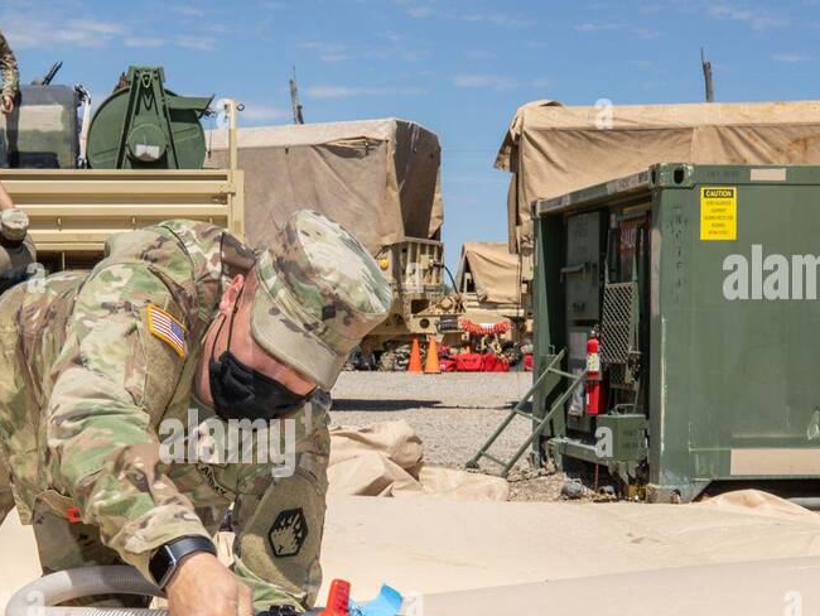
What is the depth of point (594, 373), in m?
6.246
